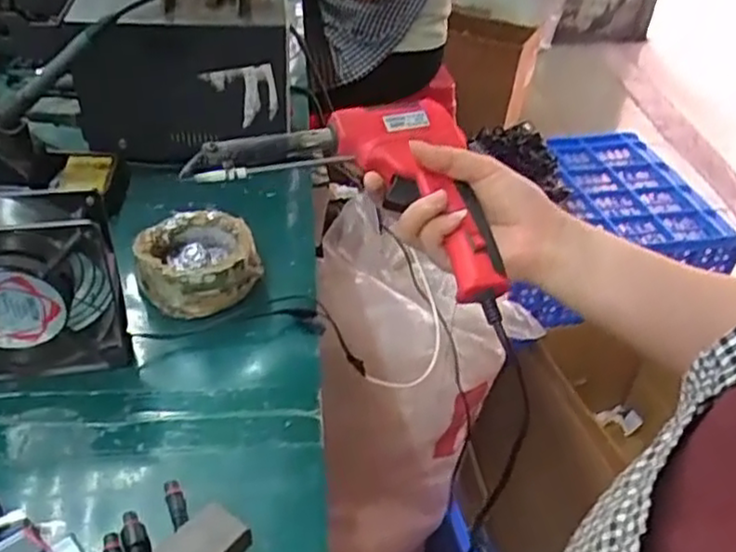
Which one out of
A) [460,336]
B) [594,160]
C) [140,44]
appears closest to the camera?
[140,44]

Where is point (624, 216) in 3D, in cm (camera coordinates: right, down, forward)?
(47.3, -10.9, 131.1)

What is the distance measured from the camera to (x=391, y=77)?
1.402m

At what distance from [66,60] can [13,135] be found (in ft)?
0.238

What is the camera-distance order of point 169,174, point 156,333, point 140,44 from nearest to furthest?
point 156,333 → point 140,44 → point 169,174

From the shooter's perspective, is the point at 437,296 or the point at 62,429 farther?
the point at 437,296

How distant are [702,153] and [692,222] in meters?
1.167

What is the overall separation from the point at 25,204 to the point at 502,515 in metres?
0.906

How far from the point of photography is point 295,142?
46.0 centimetres

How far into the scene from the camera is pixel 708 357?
0.290 m

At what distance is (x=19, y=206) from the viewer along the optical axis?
1.349ft

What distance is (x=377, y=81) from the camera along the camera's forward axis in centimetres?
138.2

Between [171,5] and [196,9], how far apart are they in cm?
2.8

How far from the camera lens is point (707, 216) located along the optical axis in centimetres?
128.3

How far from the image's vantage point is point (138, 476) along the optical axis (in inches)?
16.29

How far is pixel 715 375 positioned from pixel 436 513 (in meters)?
0.703

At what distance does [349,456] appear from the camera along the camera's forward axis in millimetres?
791

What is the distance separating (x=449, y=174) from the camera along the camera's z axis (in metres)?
0.465

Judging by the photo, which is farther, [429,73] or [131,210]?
[429,73]

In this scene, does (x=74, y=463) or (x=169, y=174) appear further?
(x=169, y=174)

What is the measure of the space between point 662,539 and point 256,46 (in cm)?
51.0

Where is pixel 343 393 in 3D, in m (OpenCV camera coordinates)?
(-0.027, 0.128, 0.778)

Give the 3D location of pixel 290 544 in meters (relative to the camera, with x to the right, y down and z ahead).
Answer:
(-0.042, 0.146, 0.387)
